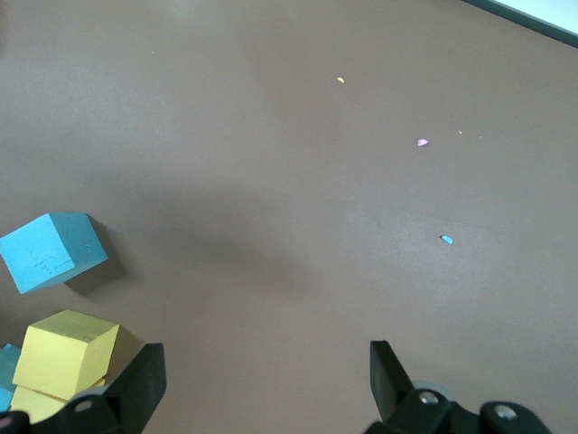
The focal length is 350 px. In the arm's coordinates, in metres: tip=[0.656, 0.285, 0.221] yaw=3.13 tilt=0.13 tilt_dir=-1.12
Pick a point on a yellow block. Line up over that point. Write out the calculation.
Yellow block: at (67, 348)
Where the gripper would land: (291, 272)
Gap right in the image ≈ -0.215 m
Gap up in the image ≈ -0.064 m
Image right, in the arm's axes = (cos(yaw), sin(yaw)) = (cos(3.13), sin(3.13)) = (-1.000, 0.012)
Image up, in the arm's axes = (-sin(yaw), cos(yaw)) = (-0.012, -1.000)
Move = gap right × image right + gap up × image up = -0.215 × (-1.000, 0.012) + (-0.064) × (-0.012, -1.000) = (0.216, 0.061) m
Goal = tip + move = (0.656, 0.285) + (0.216, 0.061) = (0.872, 0.346) m
Distance to move = √(0.216² + 0.061²) = 0.224 m
Already lined up (within 0.02 m)? 0.224 ≥ 0.02, so no
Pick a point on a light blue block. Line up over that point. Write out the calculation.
Light blue block: at (47, 252)
Where the gripper would land: (291, 272)
Gap right in the image ≈ -0.233 m
Gap up in the image ≈ 0.029 m
Image right, in the arm's axes = (cos(yaw), sin(yaw)) = (cos(3.13), sin(3.13)) = (-1.000, 0.012)
Image up, in the arm's axes = (-sin(yaw), cos(yaw)) = (-0.012, -1.000)
Move = gap right × image right + gap up × image up = -0.233 × (-1.000, 0.012) + 0.029 × (-0.012, -1.000) = (0.233, -0.032) m
Goal = tip + move = (0.656, 0.285) + (0.233, -0.032) = (0.889, 0.253) m
Distance to move = √(0.233² + (-0.032)²) = 0.235 m
Already lined up (within 0.02 m)? 0.235 ≥ 0.02, so no
